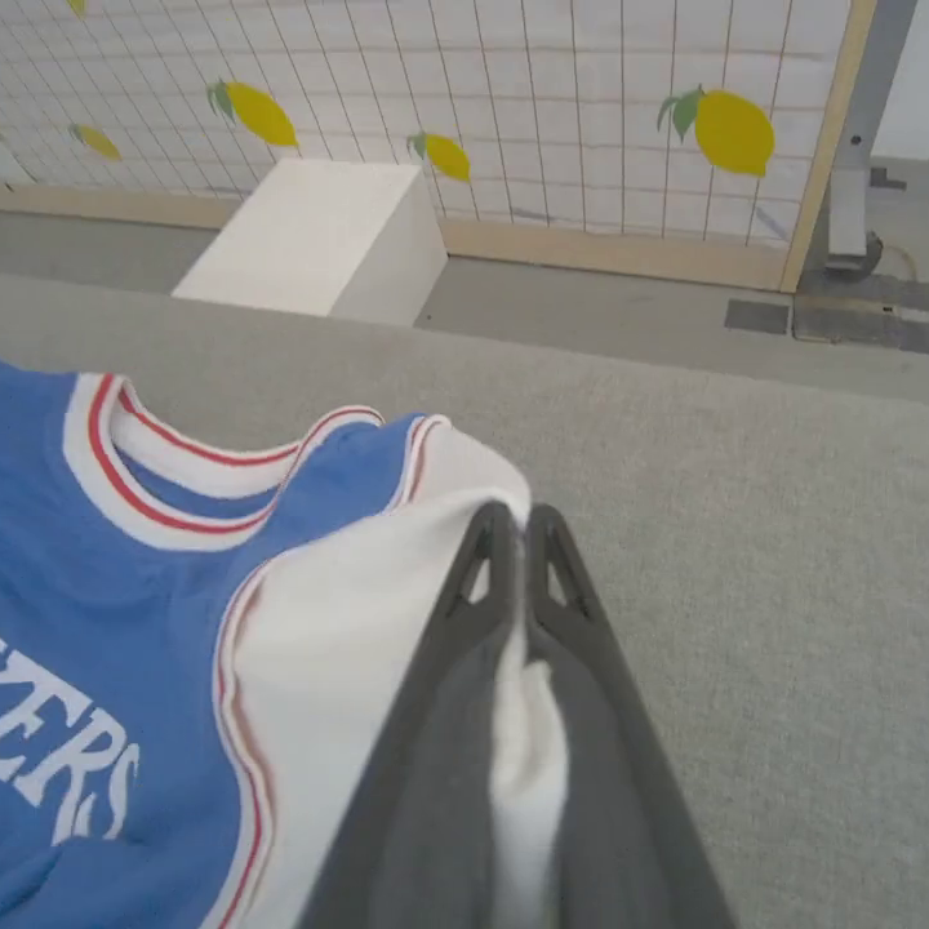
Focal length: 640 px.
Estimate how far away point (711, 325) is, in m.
0.78
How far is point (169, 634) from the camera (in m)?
0.22
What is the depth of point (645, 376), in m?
0.33
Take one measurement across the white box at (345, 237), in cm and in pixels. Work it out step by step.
True span ≈ 28.6 cm
Opposite edges: (227, 224), (444, 249)
Span in the image = √((444 - 227)² + (249 - 224)²) = 218 px
